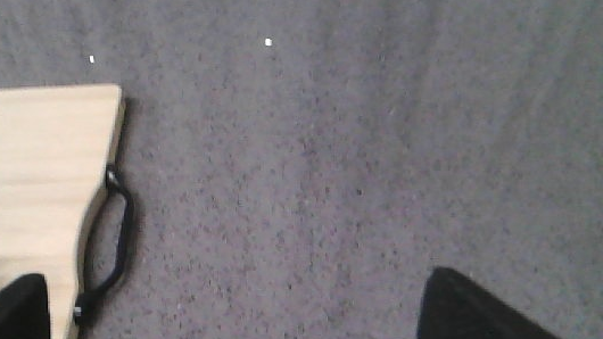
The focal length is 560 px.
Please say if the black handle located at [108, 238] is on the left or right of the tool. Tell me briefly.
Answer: Hmm, left.
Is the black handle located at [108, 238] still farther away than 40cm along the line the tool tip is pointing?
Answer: No
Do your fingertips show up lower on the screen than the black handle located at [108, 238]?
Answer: Yes.
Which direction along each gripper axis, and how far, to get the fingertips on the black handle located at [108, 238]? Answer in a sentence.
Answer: It's 8.2cm to the left, 9.9cm down and 21.4cm forward in the gripper's frame.
